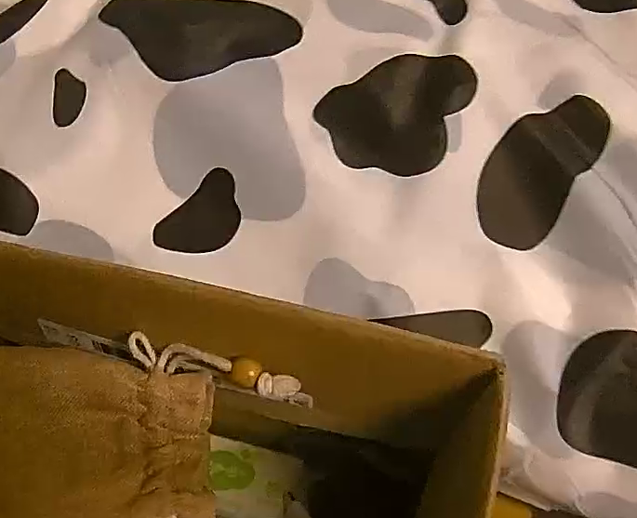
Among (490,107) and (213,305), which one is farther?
(490,107)

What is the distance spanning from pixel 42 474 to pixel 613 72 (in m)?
0.309

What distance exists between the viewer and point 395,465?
31.7 cm

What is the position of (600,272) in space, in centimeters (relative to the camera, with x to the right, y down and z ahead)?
(11.2, 0.3, 26.5)

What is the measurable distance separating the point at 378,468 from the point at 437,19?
226 millimetres

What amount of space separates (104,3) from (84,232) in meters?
0.140

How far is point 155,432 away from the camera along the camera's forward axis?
0.860 feet

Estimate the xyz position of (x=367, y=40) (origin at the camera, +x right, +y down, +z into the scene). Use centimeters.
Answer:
(2.3, -10.7, 32.7)

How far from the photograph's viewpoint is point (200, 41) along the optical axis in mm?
326

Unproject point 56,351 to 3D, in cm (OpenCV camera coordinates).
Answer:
(-11.2, 3.6, 28.2)

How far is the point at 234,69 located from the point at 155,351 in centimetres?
13.4

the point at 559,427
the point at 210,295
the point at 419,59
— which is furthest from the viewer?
the point at 419,59

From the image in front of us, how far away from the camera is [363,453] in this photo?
0.327m

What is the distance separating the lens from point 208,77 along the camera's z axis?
310mm

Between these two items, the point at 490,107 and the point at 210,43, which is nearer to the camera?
the point at 490,107

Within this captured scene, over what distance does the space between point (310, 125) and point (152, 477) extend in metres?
0.160

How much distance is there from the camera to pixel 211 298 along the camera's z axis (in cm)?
23.5

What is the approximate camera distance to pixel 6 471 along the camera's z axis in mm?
246

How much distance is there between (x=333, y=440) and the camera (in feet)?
1.070

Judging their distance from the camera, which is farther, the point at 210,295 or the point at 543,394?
the point at 543,394

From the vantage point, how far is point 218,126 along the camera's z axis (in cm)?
30.0

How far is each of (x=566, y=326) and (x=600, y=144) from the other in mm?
83

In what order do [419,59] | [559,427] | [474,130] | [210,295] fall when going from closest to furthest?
1. [210,295]
2. [559,427]
3. [474,130]
4. [419,59]
